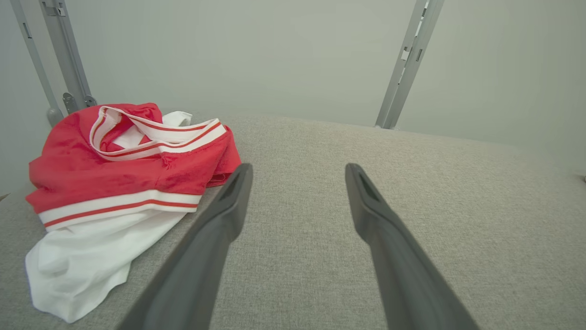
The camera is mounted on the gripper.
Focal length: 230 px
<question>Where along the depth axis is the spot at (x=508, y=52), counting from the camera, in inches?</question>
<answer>Approx. 27.0 inches.</answer>
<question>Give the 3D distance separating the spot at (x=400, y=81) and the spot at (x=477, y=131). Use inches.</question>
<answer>Approx. 15.0 inches.</answer>
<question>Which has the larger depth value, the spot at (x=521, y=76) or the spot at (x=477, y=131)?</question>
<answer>The spot at (x=477, y=131).</answer>
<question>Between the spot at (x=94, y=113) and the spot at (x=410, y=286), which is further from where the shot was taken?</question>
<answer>The spot at (x=94, y=113).</answer>
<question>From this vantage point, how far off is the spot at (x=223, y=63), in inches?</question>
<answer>Approx. 27.2 inches.</answer>
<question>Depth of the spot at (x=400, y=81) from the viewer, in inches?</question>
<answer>Approx. 29.0 inches.</answer>
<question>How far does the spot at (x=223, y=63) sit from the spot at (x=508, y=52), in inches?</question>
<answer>Approx. 34.8 inches.</answer>
